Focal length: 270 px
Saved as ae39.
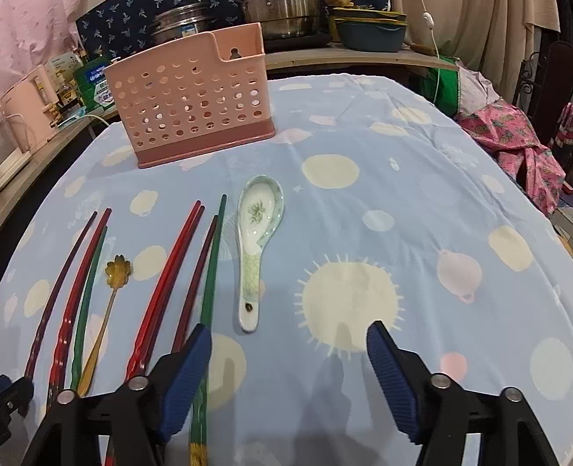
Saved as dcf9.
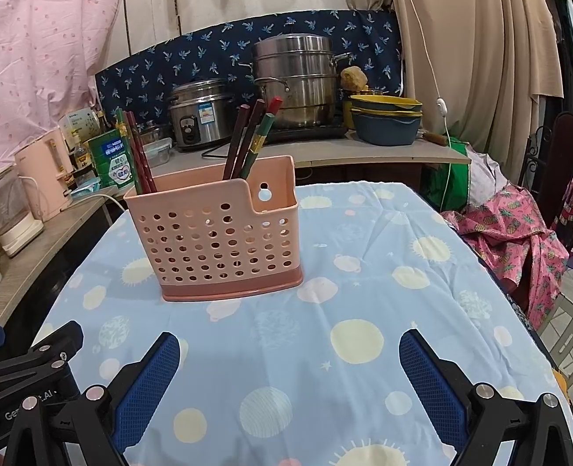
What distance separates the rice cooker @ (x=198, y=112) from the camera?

Along the camera's viewing axis, the rice cooker @ (x=198, y=112) is 86.4cm out.

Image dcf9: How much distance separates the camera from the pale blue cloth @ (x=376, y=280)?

From where the picture was taken, the pale blue cloth @ (x=376, y=280) is about 31.9cm away.

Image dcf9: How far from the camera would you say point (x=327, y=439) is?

Seen from the camera, point (x=327, y=439) lies at a depth of 17.0cm.

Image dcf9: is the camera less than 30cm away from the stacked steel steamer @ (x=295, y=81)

Nope

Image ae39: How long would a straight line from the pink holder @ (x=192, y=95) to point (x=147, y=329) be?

Measured in 3D, the distance from the pink holder @ (x=192, y=95) to point (x=147, y=329) is 24.3cm.

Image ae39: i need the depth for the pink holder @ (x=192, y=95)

The depth of the pink holder @ (x=192, y=95) is 26.4cm.

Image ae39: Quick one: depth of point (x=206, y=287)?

From the lens, point (x=206, y=287) is about 17.6cm away.

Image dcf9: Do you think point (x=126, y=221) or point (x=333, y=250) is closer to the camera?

Of point (x=126, y=221) and point (x=333, y=250), the one in front from the camera's view is point (x=333, y=250).

